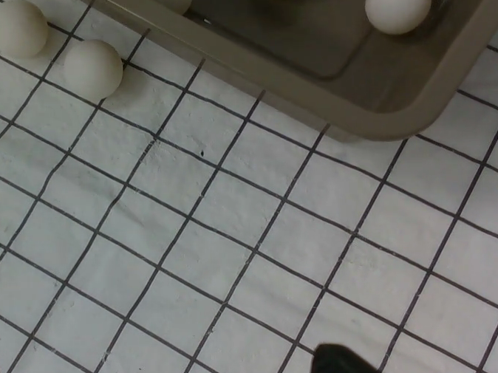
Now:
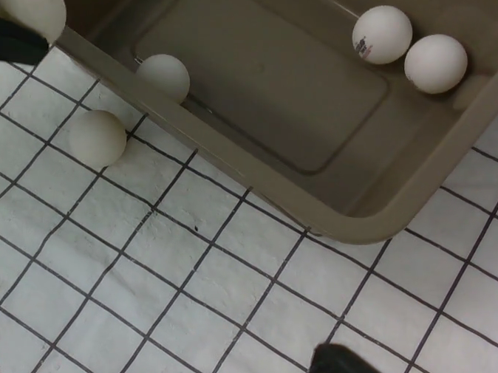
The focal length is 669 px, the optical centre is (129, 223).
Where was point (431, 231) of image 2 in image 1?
[445, 135]
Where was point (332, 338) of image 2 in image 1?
[346, 255]
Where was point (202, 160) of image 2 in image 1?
[205, 77]
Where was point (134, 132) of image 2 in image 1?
[131, 60]
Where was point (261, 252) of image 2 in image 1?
[269, 172]
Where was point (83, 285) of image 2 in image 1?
[90, 220]
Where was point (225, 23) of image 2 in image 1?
out of view
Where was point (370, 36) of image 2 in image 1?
out of view
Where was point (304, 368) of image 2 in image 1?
[320, 285]
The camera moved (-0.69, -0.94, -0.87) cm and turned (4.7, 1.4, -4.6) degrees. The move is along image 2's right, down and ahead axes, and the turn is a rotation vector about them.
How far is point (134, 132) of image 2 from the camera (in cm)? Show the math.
In image 1: (131, 60)
Lens distortion: small
Without the rotation = (131, 60) rotated by (-4.7, -1.4, 4.6) degrees = (125, 117)
Disparity in y = 117 − 132 = -15 px
Pixels from centre = 117 − 223 = -106 px
Depth = (focal length × move down − pixels from centre × move ahead) ÷ disparity = (669 × (-0.94) − (-106) × (-0.87)) ÷ (-15) = (-628.86 − 92.22) ÷ (-15) = -721.08 ÷ (-15) = 48.1 cm
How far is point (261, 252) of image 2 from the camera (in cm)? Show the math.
In image 1: (269, 172)
Lens distortion: small
Without the rotation = (269, 172) rotated by (-4.7, -1.4, 4.6) degrees = (253, 238)
Disparity in y = 238 − 252 = -14 px
Pixels from centre = 238 − 223 = 15 px
Depth = (focal length × move down − pixels from centre × move ahead) ÷ disparity = (669 × (-0.94) − 15 × (-0.87)) ÷ (-14) = (-628.86 − (-13.05)) ÷ (-14) = -615.81 ÷ (-14) = 44.0 cm
